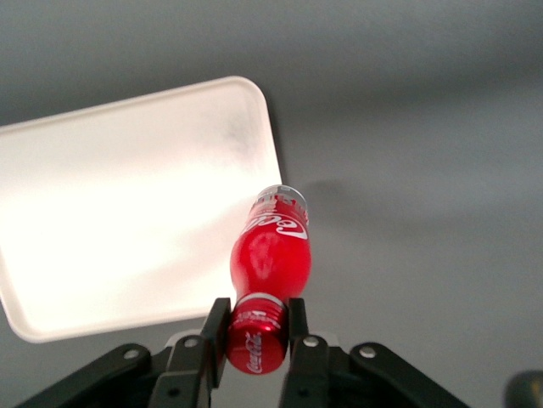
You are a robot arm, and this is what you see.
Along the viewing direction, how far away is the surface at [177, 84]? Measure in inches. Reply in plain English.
Its depth is about 14.4 inches.
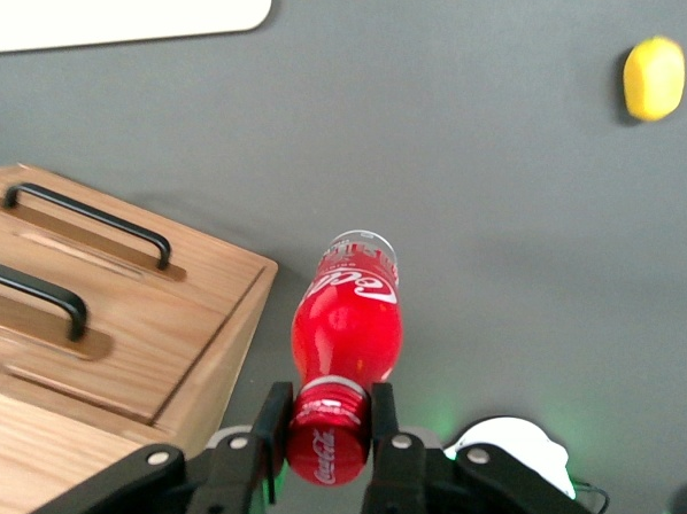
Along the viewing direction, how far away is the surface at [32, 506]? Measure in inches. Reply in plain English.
Its depth is about 11.1 inches.
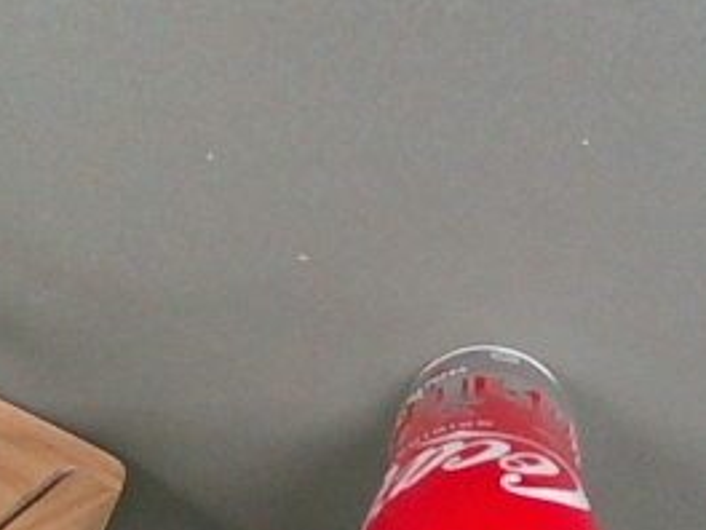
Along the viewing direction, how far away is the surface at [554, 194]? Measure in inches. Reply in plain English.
Its depth is about 11.6 inches.
